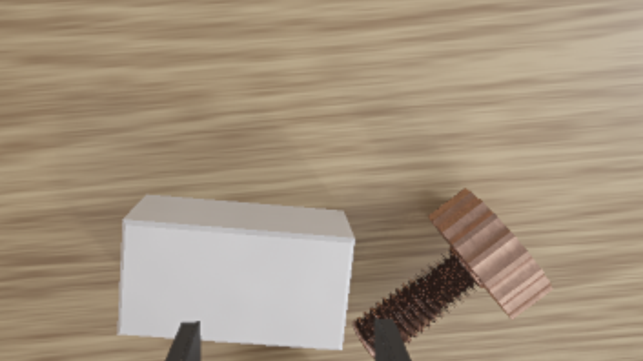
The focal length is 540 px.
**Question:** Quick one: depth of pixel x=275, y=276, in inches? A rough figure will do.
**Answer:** About 8 in.

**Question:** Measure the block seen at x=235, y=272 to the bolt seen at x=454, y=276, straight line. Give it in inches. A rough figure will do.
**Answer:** About 3 in apart.

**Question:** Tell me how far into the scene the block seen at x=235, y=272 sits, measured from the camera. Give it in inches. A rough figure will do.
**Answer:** Around 8 in.

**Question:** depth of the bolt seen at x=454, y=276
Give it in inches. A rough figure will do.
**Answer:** I'd say 8 in.

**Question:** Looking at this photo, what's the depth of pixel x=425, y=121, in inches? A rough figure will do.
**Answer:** The depth is 9 in.

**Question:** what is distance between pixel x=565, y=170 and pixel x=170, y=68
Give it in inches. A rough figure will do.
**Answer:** It's about 7 in.

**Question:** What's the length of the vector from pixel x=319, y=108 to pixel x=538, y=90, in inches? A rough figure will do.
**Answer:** About 4 in apart.

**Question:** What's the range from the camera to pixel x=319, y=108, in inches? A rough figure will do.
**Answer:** Roughly 9 in from the viewpoint.

